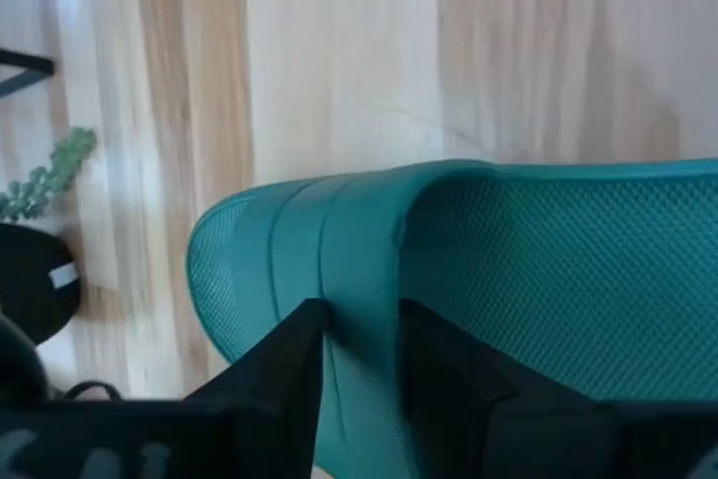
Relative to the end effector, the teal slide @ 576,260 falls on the right.
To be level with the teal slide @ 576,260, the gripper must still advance 12 millimetres.
